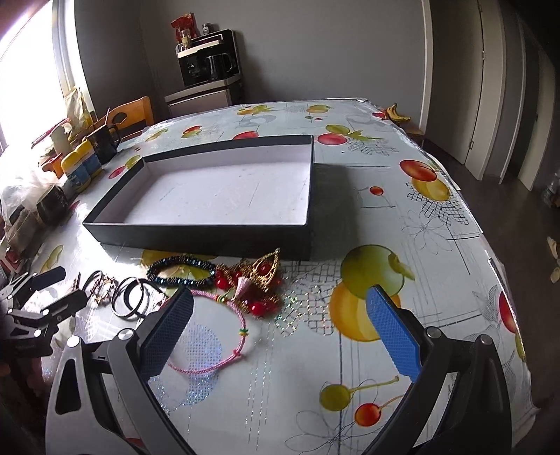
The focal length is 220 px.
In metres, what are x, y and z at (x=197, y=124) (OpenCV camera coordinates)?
(-0.227, -0.300, 0.530)

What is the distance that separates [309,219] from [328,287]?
0.178 ft

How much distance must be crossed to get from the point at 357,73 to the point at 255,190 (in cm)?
136.2

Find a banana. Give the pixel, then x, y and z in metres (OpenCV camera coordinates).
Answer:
(394, 113), at (0.645, -0.637, 0.928)

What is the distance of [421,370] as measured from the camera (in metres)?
0.046

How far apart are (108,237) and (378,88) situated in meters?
1.572

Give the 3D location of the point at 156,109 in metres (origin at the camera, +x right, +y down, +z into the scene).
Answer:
(-0.913, -0.914, 1.257)

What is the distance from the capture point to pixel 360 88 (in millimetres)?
1120

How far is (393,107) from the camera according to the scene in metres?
0.925

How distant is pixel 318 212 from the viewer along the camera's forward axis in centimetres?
21.6

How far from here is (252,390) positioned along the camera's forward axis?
4.30 inches

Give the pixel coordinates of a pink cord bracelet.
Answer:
(223, 335)

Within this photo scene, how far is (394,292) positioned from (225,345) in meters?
0.131

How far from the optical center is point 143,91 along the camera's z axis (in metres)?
1.068

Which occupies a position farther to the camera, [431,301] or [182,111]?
[182,111]

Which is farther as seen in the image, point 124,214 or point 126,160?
point 126,160

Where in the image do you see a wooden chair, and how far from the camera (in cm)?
(130, 116), 66.5 cm

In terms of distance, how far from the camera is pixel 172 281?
170 millimetres

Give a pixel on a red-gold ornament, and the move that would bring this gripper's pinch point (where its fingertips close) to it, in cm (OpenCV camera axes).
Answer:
(259, 280), offset (-1.5, 0.2, 3.1)

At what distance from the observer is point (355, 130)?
365 mm

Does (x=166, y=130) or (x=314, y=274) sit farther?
(x=166, y=130)
